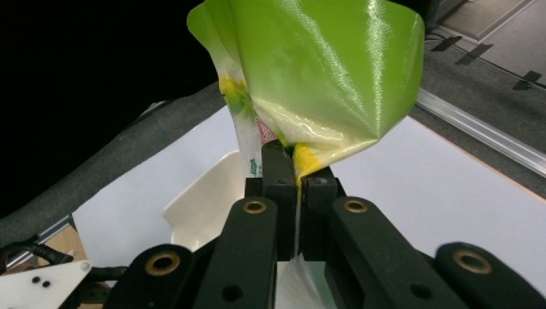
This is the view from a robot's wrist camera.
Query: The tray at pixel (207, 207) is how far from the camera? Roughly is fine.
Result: The depth is 36 cm.
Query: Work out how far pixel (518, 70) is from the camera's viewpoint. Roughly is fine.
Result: I'd say 125 cm.
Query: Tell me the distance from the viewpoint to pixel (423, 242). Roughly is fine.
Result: It's about 34 cm away.
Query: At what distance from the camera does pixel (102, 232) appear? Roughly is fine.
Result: I'd estimate 42 cm.
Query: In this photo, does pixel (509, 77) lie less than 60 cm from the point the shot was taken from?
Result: no
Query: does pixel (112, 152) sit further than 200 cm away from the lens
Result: no
